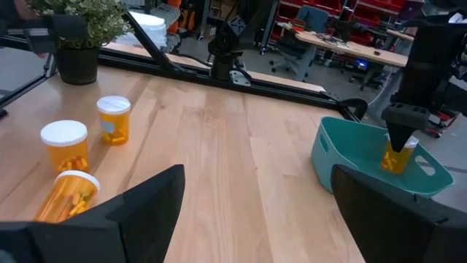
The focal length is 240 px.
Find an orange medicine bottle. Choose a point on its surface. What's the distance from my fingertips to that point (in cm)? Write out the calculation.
Where the fingertips would meet: pixel (258, 172), depth ~ 10.9 cm
Orange medicine bottle: pixel (114, 105), depth ~ 34.0 cm
Ahead = object depth - fingertip depth = 34.0 - 10.9 = 23.1 cm
Right of the fingertips ~ -18.5 cm
Down from the fingertips ~ -5.7 cm
Total distance = sqrt(ahead**2 + right**2 + down**2) = sqrt(23.1**2 + (-18.5)**2 + (-5.7)**2) = 30.1 cm
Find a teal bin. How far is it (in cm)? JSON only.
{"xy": [351, 142], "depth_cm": 47.5}
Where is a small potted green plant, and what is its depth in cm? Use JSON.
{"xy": [101, 12], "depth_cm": 40.4}
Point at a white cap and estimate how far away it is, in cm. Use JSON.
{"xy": [63, 132], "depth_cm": 27.2}
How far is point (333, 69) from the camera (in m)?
4.417
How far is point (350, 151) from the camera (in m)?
0.485
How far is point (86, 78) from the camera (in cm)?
48.4
